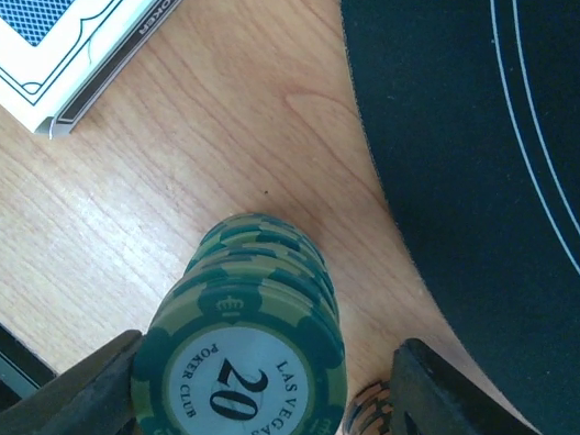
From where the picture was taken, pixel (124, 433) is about 3.2 inches away.
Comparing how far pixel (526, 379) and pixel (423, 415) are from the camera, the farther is pixel (526, 379).
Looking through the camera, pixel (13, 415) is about 2.4 inches away.
